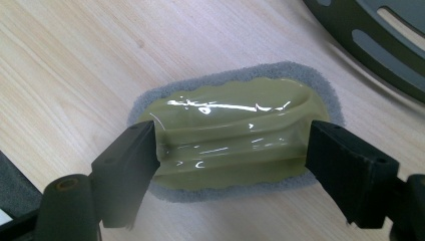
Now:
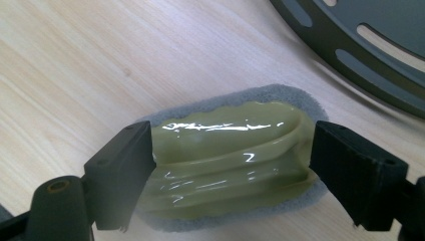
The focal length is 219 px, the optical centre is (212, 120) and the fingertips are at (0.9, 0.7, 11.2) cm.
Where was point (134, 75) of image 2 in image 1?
[147, 47]
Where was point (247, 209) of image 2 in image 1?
[250, 183]
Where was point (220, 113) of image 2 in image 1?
[228, 88]
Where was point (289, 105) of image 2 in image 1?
[298, 82]
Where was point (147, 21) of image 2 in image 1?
out of view
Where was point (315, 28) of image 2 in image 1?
[333, 7]
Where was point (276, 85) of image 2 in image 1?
[287, 63]
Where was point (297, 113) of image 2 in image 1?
[306, 90]
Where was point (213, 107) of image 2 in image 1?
[222, 82]
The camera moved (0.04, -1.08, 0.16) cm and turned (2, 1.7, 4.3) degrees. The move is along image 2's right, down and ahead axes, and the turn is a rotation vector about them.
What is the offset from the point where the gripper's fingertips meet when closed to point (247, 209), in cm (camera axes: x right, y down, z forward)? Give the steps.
Match in image 1: (250, 183)
Lens distortion: small
Without the rotation = (250, 183) rotated by (-2, -1.7, -4.3) degrees = (249, 188)
Parallax in y = 188 − 209 = -21 px
Pixels from centre = 188 − 120 = 68 px
Depth = (focal length × move down − pixels from centre × move ahead) / parallax = (219 × (-1.08) − 68 × 0.16) / (-21) = (-236.52 − 10.88) / (-21) = -247.4 / (-21) = 11.8 cm
Right of the camera = (x − centre x) × depth / focal length = (247 − 212) × 11.8 / 219 = 1.9 cm
Down from the camera = (y − centre y) × depth / focal length = (209 − 120) × 11.8 / 219 = 4.8 cm
From the fingertips = (right, down, depth) − fingertips = (1.9, 4.8, 11.8) − (0.9, 0.7, 11.2) = (1.0, 4.1, 0.6) cm
Would the fingertips close on that exact spot? no
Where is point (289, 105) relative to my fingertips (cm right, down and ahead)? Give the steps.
Match in image 1: (298, 82)
Lens distortion: small
Without the rotation = (298, 82) rotated by (-2, -1.7, -4.3) degrees = (287, 84)
Parallax in y = 84 − 105 = -21 px
Pixels from centre = 84 − 120 = -36 px
Depth = (focal length × move down − pixels from centre × move ahead) / parallax = (219 × (-1.08) − (-36) × 0.16) / (-21) = (-236.52 − (-5.76)) / (-21) = -230.76 / (-21) = 11.0 cm
Right of the camera = (x − centre x) × depth / focal length = (289 − 212) × 11.0 / 219 = 3.9 cm
Down from the camera = (y − centre y) × depth / focal length = (105 − 120) × 11.0 / 219 = -0.8 cm
From the fingertips = (right, down, depth) − fingertips = (3.9, -0.8, 11.0) − (0.9, 0.7, 11.2) = (3.0, -1.5, -0.2) cm
Would the fingertips close on that exact spot? maybe
